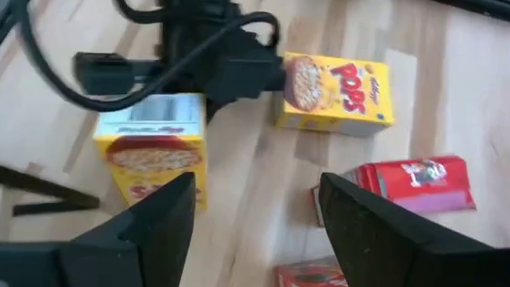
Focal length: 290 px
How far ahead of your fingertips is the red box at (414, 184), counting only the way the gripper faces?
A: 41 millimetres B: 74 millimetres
B
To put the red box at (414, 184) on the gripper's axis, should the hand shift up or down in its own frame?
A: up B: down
B
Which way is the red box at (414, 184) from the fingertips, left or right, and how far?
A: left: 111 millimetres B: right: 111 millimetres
B
